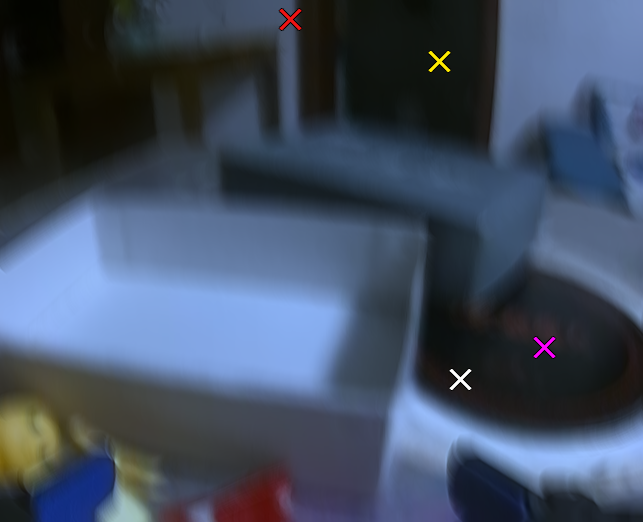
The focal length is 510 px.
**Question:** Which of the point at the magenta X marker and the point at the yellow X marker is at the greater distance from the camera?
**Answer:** The point at the yellow X marker is the farther one.

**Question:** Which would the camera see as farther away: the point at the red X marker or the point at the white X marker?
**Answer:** The point at the red X marker, I'd say.

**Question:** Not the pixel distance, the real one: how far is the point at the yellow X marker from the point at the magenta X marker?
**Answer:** Just about 335.6 centimetres.

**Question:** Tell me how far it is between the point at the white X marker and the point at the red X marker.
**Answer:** Around 220.7 centimetres.

